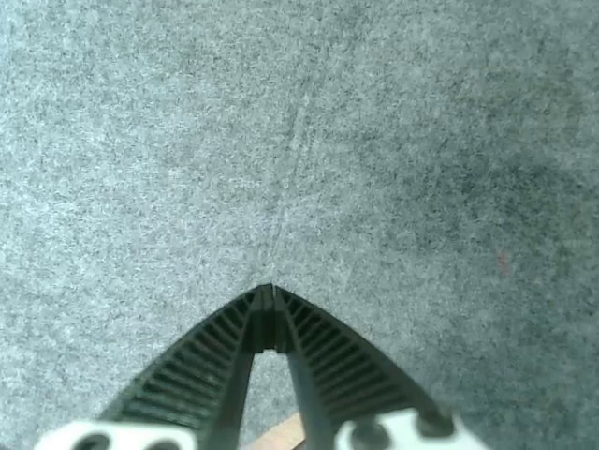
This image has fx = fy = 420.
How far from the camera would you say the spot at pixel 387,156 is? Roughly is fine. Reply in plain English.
In this image, the depth of the spot at pixel 387,156 is roughly 23cm.
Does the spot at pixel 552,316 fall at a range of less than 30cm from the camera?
Yes.
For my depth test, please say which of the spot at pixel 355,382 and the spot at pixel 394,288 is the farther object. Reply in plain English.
Of the spot at pixel 355,382 and the spot at pixel 394,288, the one with the larger depth is the spot at pixel 394,288.
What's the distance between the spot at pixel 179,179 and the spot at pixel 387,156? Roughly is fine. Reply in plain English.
Measured point to point, the spot at pixel 179,179 and the spot at pixel 387,156 are 12cm apart.
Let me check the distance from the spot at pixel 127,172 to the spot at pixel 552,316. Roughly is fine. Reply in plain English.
The spot at pixel 127,172 and the spot at pixel 552,316 are 25cm apart.
